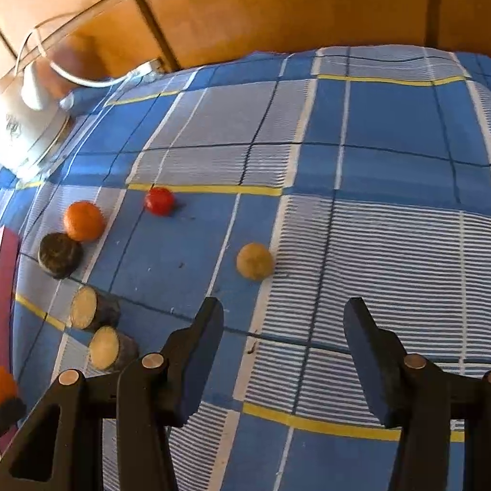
After exchanging the two side halves of this picture, would the left half contain the small red tomato-like fruit at (159, 200)?
no
If the wrist camera were aimed at the smaller orange at (84, 221), which way should it pan to aim at the small round yellow-brown fruit at (253, 261), right or left?
right
In the camera's view, which way would the small round yellow-brown fruit at (253, 261) need to slide to line up with the smaller orange at (84, 221): right or left?
left
